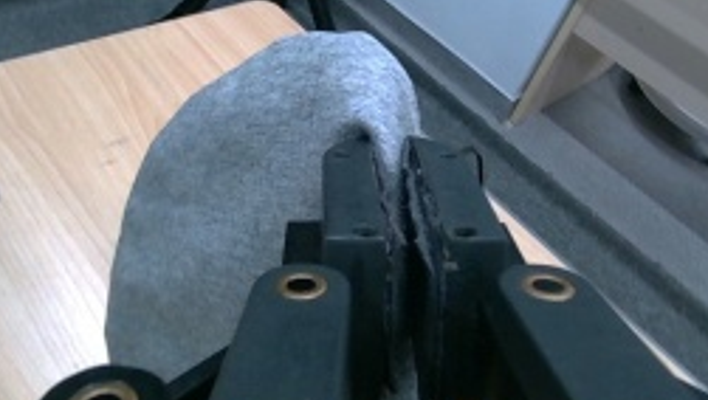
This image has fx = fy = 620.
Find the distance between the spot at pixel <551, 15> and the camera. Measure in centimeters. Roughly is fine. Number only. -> 147
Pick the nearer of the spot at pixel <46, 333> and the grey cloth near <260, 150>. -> grey cloth near <260, 150>
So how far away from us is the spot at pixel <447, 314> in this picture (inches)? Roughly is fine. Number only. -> 3
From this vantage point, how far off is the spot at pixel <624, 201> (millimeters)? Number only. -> 1600
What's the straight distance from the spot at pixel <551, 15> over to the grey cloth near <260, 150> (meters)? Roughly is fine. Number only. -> 1.50
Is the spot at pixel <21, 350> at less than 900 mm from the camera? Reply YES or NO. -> YES
